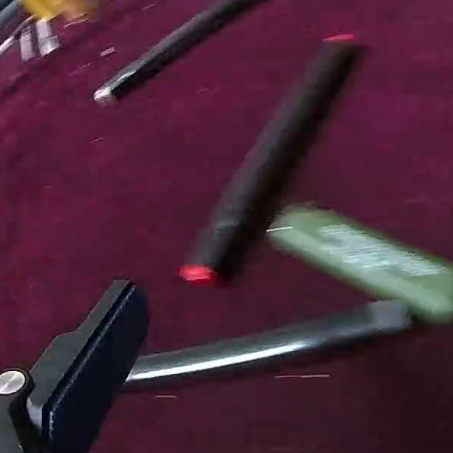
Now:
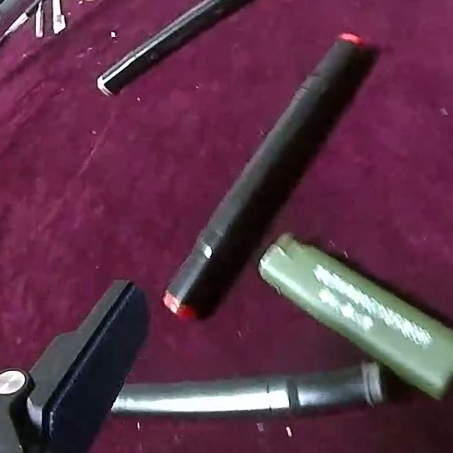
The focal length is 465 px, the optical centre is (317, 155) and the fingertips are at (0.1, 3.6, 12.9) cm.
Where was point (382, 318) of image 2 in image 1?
[390, 262]
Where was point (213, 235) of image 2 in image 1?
[225, 211]
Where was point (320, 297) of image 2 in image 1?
[332, 251]
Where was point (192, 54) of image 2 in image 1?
[189, 64]
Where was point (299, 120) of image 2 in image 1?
[297, 110]
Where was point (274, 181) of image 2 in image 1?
[277, 163]
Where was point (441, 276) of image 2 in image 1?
[441, 232]
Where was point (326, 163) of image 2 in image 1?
[324, 146]
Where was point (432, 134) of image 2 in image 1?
[422, 115]
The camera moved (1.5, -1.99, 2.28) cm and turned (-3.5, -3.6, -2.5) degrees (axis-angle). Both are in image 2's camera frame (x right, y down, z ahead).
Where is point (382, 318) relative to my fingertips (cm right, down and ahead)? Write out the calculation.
Match in image 1: (390, 262)
Lens distortion: small
With the camera's turn undone = (390, 262) rotated by (3.5, 3.6, 2.5) degrees = (415, 237)
Shift in y = 237 - 318 = -81 px
Pixels from centre = 237 - 155 = 82 px
Depth = (focal length * move down - pixels from centre * move ahead) / shift = (465 * (-1.99) - 82 * 2.28) / (-81) = (-925.35 - 186.96) / (-81) = -1112.31 / (-81) = 13.7 cm
Right of the camera ~ 2.0 cm
Down from the camera ~ 5.1 cm
From the fingertips = (right, down, depth) - fingertips = (2.0, 5.1, 13.7) - (0.1, 3.6, 12.9) = (1.9, 1.5, 0.8) cm
Between the fingers? maybe
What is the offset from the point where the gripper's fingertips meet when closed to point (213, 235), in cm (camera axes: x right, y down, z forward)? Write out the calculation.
Match in image 1: (225, 211)
Lens distortion: small
With the camera's turn undone = (225, 211) rotated by (3.5, 3.6, 2.5) degrees = (254, 179)
Shift in y = 179 - 235 = -56 px
Pixels from centre = 179 - 155 = 24 px
Depth = (focal length * move down - pixels from centre * move ahead) / shift = (465 * (-1.99) - 24 * 2.28) / (-56) = (-925.35 - 54.72) / (-56) = -980.07 / (-56) = 17.5 cm
Right of the camera = (x - centre x) * depth / focal length = (213 - 317) * 17.5 / 465 = -3.9 cm
Down from the camera = (y - centre y) * depth / focal length = (235 - 155) * 17.5 / 465 = 3.0 cm
From the fingertips = (right, down, depth) - fingertips = (-3.9, 3.0, 17.5) - (0.1, 3.6, 12.9) = (-4.0, -0.6, 4.6) cm
Between the fingers? no
